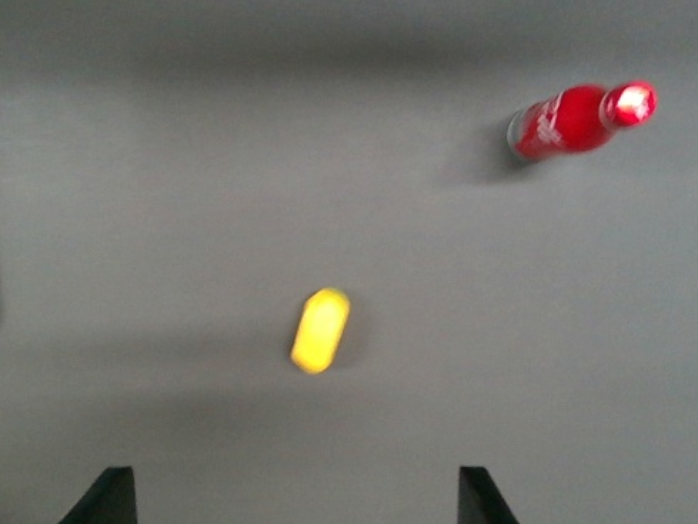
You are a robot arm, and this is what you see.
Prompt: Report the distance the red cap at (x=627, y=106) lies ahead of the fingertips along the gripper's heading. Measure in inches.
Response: About 8.0 in along the axis.

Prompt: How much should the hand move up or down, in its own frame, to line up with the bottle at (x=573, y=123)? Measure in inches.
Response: The up/down move of the end effector in its own frame that lines it up with the bottle at (x=573, y=123) is 5.5 in up.

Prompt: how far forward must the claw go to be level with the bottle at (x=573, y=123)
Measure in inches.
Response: 9.9 in in the pointing direction.

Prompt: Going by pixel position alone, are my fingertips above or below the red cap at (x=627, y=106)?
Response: In the image, the fingertips are below the red cap at (x=627, y=106).

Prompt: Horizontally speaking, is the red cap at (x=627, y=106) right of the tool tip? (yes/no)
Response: Yes.

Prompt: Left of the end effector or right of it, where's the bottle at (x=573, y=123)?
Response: Right, judging by the image.

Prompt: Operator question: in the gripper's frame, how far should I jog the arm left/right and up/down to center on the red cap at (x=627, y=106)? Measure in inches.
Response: The gripper should go 7.7 in to the right and 5.6 in up.

